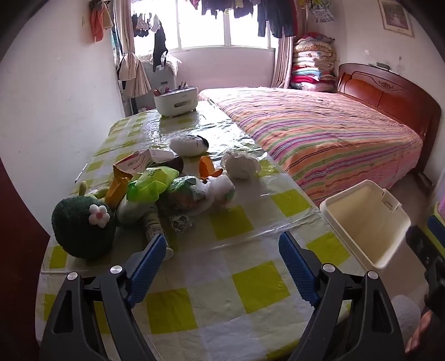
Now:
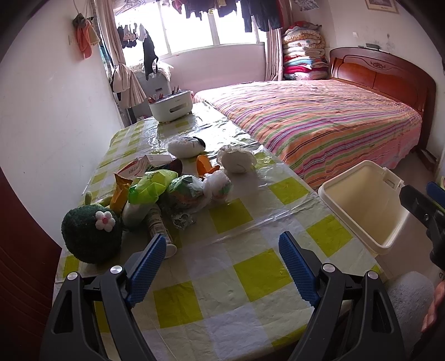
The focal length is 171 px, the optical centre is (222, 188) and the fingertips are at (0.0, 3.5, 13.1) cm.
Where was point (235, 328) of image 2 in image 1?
[231, 338]
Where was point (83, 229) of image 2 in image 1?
[75, 222]
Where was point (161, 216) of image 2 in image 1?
[159, 216]
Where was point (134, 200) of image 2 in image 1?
[133, 197]
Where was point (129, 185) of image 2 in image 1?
[128, 180]
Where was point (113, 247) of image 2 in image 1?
[105, 244]
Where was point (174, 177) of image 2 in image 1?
[175, 176]
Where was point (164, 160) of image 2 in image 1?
[166, 157]
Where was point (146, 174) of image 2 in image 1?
[148, 171]
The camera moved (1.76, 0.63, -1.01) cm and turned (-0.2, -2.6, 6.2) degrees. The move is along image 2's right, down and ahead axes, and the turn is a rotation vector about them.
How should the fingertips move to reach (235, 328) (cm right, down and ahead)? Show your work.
Same point in image 1: (231, 338)
Lens distortion: too large to triangulate
Estimated depth ≈ 13.7 cm
Right of the camera ≈ 1.4 cm
Down from the camera ≈ 14.9 cm
Offset = (right, down, depth) - fingertips = (1.4, 14.9, 13.7) - (0.0, 3.5, 13.1) = (1.4, 11.4, 0.6) cm
Is that point where the fingertips would close? no
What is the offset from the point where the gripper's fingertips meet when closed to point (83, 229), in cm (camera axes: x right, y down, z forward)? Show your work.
Same point in image 1: (75, 222)
Lens distortion: too large to triangulate
Estimated depth ≈ 17.6 cm
Right of the camera ≈ -19.5 cm
Down from the camera ≈ 5.7 cm
Offset = (right, down, depth) - fingertips = (-19.5, 5.7, 17.6) - (0.0, 3.5, 13.1) = (-19.5, 2.2, 4.5) cm
Is that point where the fingertips would close? no
